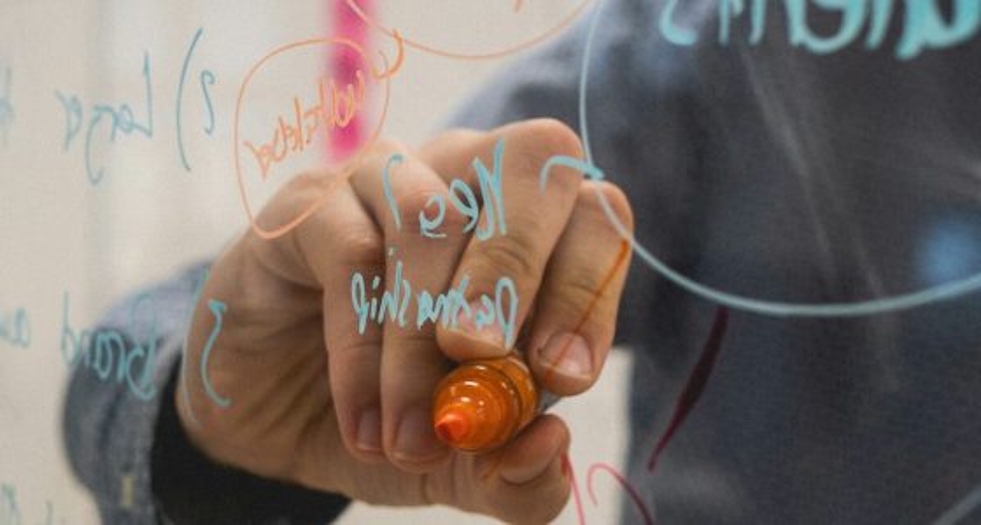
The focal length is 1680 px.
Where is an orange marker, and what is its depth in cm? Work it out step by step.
Location: (484, 403)
Endpoints: (437, 433), (529, 377)
Size in the image = sqrt((529 - 437)**2 + (433 - 377)**2) = 108 px
Physical size ~ 2.0 cm
Depth = focal length * physical size / size in the image = 1680 * 2.0 / 108 = 31.1 cm
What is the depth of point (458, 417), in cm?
31.0
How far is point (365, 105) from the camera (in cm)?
34.9
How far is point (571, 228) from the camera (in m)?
0.313
